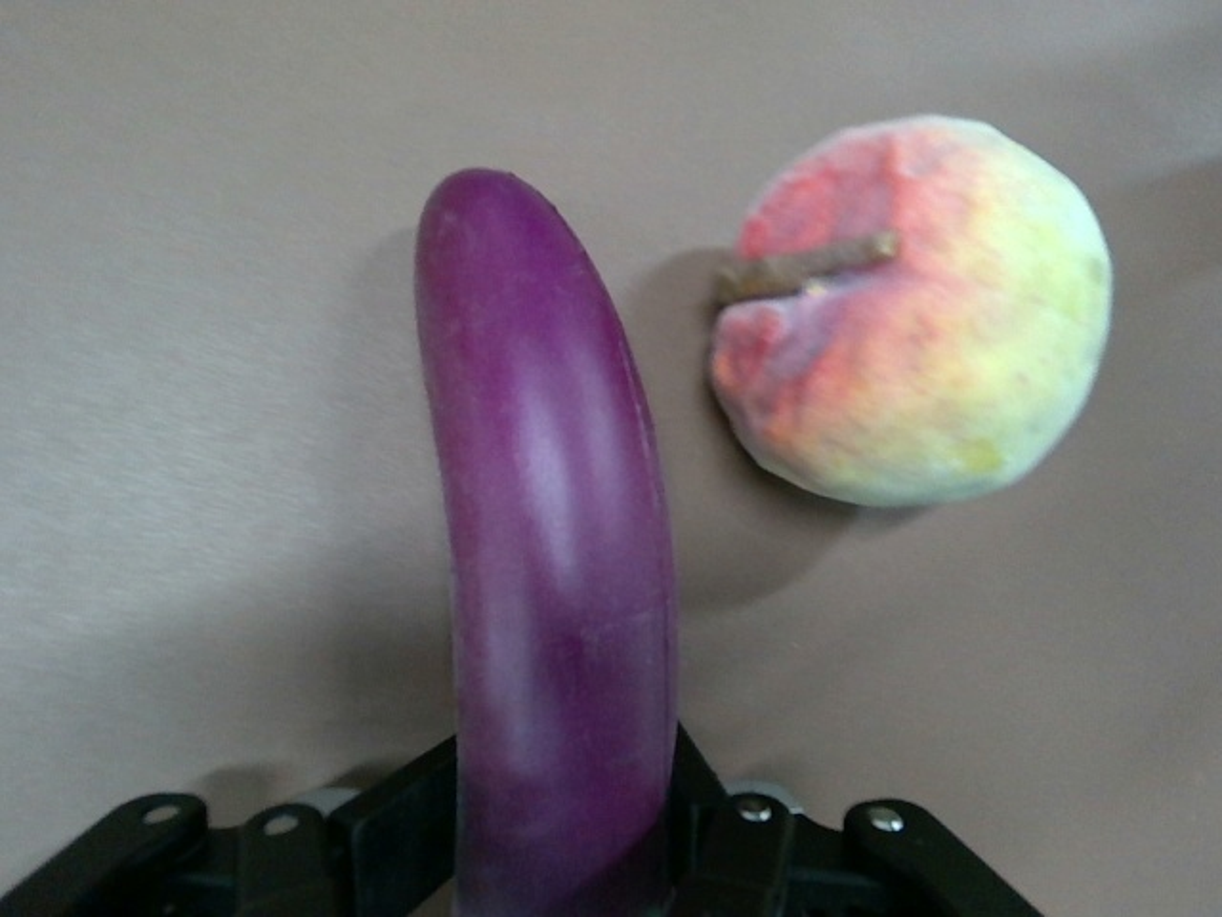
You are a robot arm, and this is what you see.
I need the peach at the purple eggplant. Do I move it left or right in the picture?
Answer: left
Can you confirm whether the peach is wider than 140 mm? Reply YES or NO.
Answer: NO
Going by the picture alone, is the peach up or down from the purple eggplant? One word.
Answer: up
